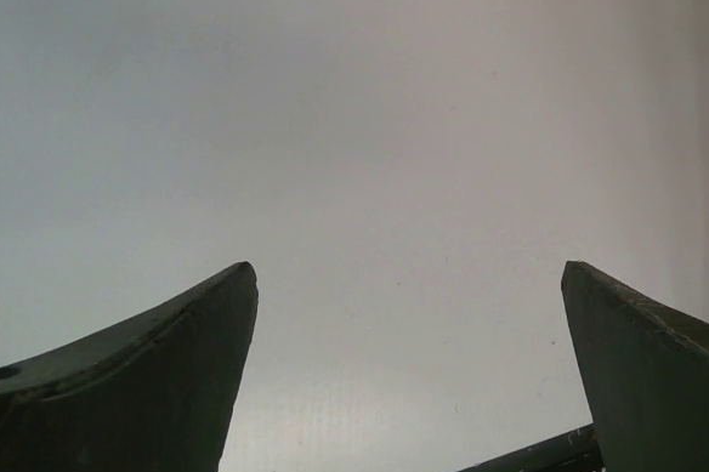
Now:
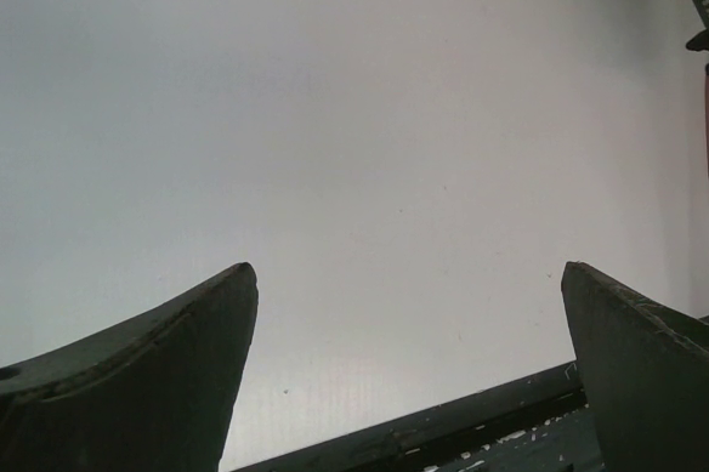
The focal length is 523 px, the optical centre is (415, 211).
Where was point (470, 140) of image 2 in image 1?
[475, 205]
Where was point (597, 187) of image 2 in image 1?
[608, 247]
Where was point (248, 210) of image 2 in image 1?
hidden
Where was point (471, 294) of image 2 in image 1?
[471, 362]
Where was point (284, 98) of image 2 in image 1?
[284, 173]
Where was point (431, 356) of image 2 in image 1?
[427, 427]
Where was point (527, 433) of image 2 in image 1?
out of view
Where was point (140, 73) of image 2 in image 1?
[139, 155]
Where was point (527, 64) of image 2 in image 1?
[537, 126]
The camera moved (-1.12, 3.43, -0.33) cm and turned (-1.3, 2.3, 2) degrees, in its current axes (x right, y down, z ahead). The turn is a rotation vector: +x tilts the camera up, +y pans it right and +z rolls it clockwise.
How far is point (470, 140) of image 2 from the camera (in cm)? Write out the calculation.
Match in image 1: (475, 205)
Lens distortion: small
Without the rotation = (475, 205) rotated by (1.3, -2.3, -2) degrees = (453, 191)
Parallax in y = 191 − 140 = 51 px
Pixels from centre = 191 − 211 = -20 px
Depth = (focal length × move down − pixels from centre × move ahead) / parallax = (523 × 3.43 − (-20) × (-0.33)) / 51 = (1793.89 − 6.6) / 51 = 1787.29 / 51 = 35.0 cm
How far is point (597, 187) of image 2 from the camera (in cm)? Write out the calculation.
Match in image 1: (608, 247)
Lens distortion: small
Without the rotation = (608, 247) rotated by (1.3, -2.3, -2) degrees = (585, 228)
Parallax in y = 228 − 187 = 41 px
Pixels from centre = 228 − 211 = 17 px
Depth = (focal length × move down − pixels from centre × move ahead) / parallax = (523 × 3.43 − 17 × (-0.33)) / 41 = (1793.89 − (-5.61)) / 41 = 1799.5 / 41 = 43.9 cm
